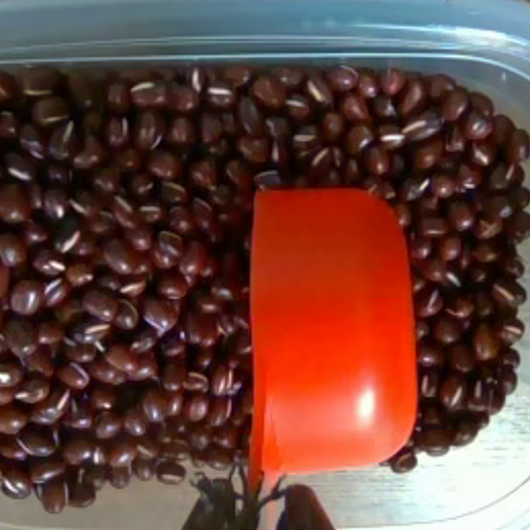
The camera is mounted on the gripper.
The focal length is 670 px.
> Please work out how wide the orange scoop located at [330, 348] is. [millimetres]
28 mm.
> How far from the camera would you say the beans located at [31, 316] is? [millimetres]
135 mm.
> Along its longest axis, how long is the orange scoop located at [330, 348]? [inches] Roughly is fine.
2 in.
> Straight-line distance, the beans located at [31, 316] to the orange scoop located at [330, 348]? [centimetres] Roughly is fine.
6 cm.
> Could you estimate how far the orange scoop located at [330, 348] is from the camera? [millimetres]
111 mm.
